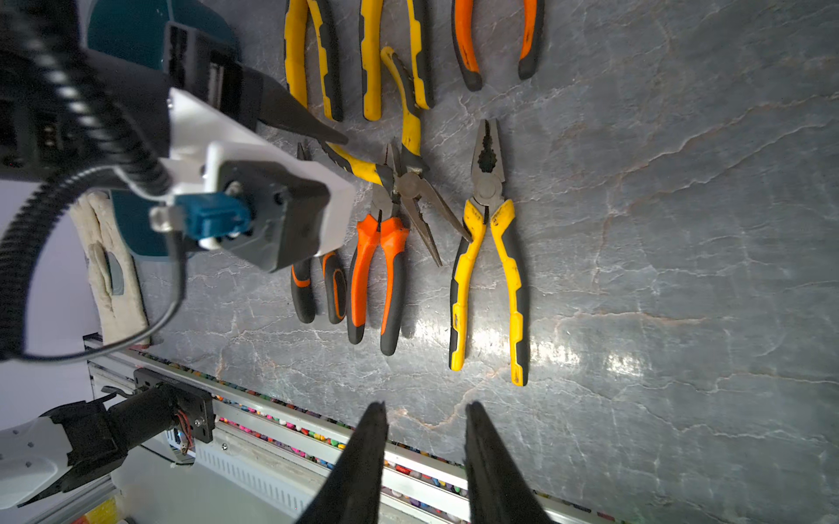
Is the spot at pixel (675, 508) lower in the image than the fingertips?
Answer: Yep.
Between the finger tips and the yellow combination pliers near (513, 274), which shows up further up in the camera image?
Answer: The yellow combination pliers near (513, 274).
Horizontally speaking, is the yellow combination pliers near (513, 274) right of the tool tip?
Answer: Yep.
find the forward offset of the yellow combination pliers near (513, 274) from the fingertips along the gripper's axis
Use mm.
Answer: 115 millimetres.
